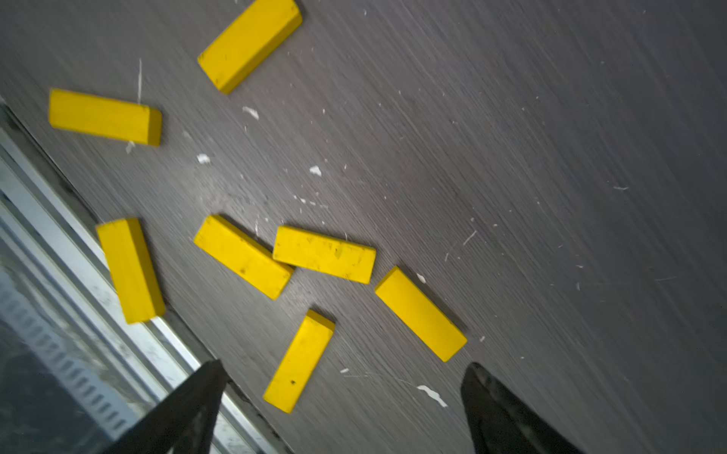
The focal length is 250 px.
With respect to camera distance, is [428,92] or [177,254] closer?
[428,92]

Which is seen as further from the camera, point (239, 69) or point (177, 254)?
point (177, 254)

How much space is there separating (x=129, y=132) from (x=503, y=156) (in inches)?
12.83

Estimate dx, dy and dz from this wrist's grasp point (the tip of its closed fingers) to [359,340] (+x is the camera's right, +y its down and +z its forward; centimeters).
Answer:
(0.5, 5.0, 14.9)

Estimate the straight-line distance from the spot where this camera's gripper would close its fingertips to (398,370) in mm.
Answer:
175

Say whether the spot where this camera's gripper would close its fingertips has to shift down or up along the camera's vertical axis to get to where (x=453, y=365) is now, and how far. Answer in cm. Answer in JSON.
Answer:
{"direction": "down", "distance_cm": 7.1}

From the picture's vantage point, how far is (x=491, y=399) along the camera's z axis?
7.6 centimetres

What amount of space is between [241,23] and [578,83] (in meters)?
0.29

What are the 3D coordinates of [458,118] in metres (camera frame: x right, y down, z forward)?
(0.092, -0.089, 0.222)

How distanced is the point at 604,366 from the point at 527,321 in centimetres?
8.3

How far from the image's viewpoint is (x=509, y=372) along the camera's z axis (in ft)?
0.79

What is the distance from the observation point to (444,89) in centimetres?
22.0

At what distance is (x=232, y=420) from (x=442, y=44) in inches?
15.15

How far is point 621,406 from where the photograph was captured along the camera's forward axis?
239 millimetres

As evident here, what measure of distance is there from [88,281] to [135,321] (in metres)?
0.07

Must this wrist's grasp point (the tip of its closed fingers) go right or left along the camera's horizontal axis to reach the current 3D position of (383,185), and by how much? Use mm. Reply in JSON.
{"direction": "right", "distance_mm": 27}

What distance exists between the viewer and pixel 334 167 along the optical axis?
0.23 m

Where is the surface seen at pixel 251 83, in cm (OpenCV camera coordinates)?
(-9.1, -12.0, 22.6)

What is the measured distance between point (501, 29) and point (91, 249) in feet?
1.37

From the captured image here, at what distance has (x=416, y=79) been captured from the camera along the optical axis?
0.22 metres

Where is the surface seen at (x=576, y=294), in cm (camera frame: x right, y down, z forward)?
(20.3, 5.6, 23.2)

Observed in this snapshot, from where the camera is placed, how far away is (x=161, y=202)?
0.24 m

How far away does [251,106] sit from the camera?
0.23m

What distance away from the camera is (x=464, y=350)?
0.790 feet

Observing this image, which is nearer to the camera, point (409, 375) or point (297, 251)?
point (297, 251)
